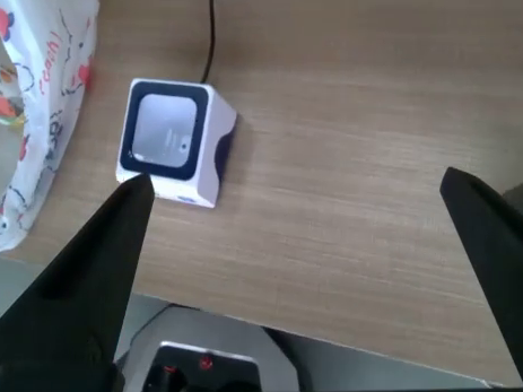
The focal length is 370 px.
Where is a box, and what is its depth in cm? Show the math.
Location: (179, 130)
Opposite edges: (164, 198), (187, 83)
Size in pixels = sqrt((187 - 164)^2 + (198 - 83)^2) = 117 px
True size: about 11.6 cm
Depth = focal length * true size / size in pixels = 370 * 11.6 / 117 = 36.7 cm
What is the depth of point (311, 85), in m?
0.396
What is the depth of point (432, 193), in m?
0.344
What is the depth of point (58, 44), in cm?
40.1
